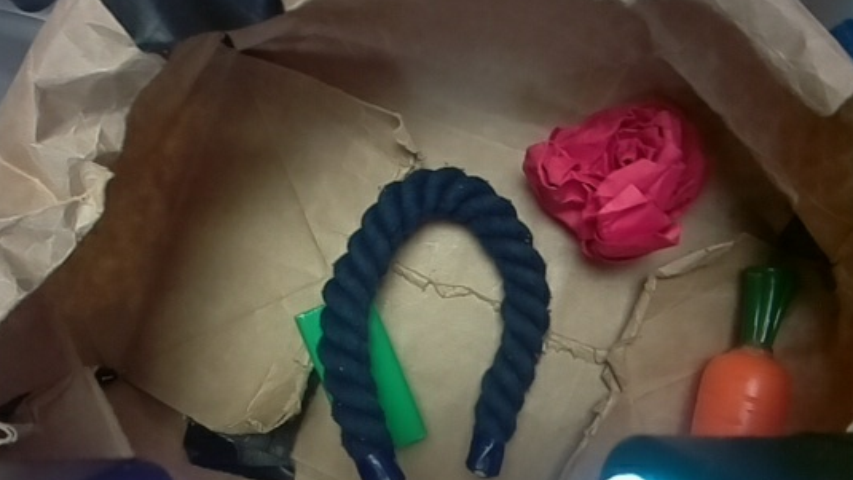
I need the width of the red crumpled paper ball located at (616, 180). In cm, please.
roughly 5.8 cm
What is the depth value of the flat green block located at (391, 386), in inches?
I'd say 7.8 in.
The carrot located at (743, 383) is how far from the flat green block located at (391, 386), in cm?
Best guess: 12.6 cm.
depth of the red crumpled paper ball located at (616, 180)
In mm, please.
The red crumpled paper ball located at (616, 180) sits about 157 mm away.
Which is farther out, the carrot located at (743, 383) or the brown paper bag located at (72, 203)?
Probably the carrot.
